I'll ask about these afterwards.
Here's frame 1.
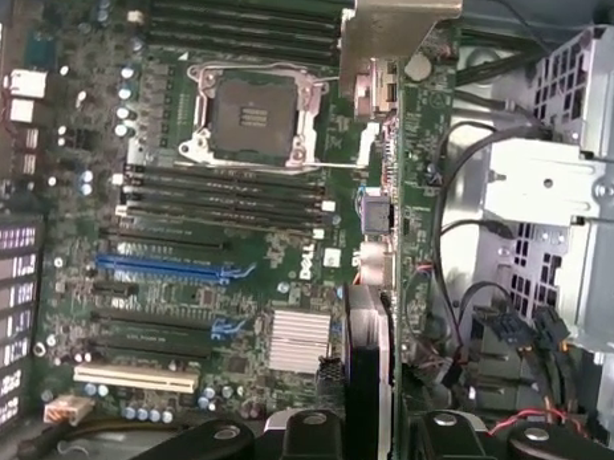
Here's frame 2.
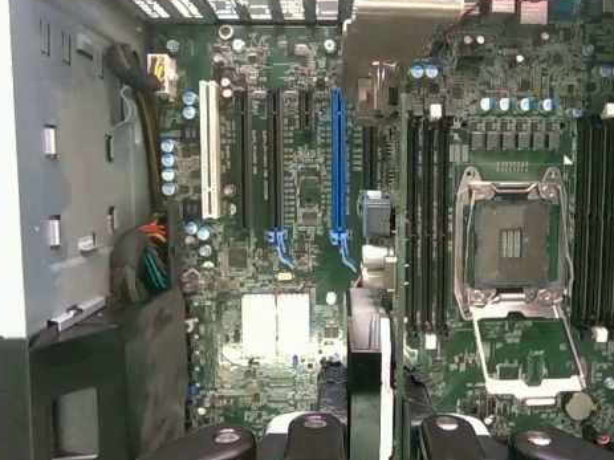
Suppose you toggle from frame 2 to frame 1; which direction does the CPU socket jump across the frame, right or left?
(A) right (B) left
B
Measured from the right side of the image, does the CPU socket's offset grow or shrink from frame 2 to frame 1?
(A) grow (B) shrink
A
